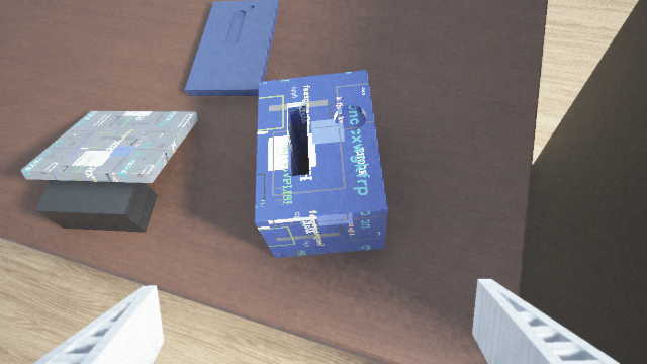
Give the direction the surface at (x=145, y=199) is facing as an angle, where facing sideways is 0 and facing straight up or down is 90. About 0 deg.
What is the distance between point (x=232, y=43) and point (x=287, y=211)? About 11 inches.
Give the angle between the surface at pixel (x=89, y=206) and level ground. About 0 deg.
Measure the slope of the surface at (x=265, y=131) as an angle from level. About 0 deg.
